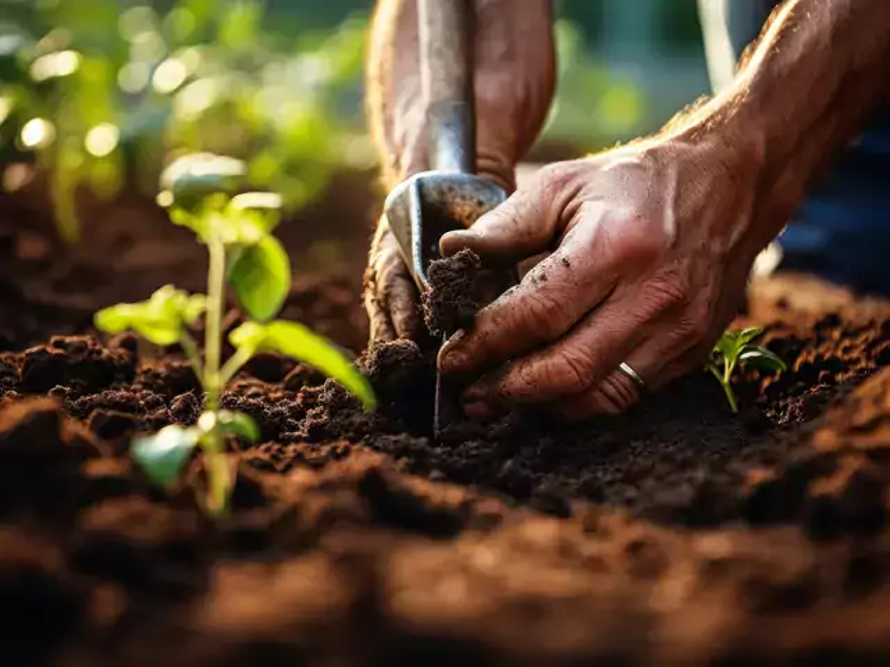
**how far the tiny sprout at column 256, row 296 from the spot at pixel column 447, row 7
Report lengths in cm.**
25.7 cm.

**what depth is the tiny sprout at column 256, row 296 at
Report lengths in cm.**
70.2 cm.

**Which has the larger depth value, the spot at pixel column 0, row 442 or the spot at pixel column 808, row 367?**
The spot at pixel column 808, row 367.

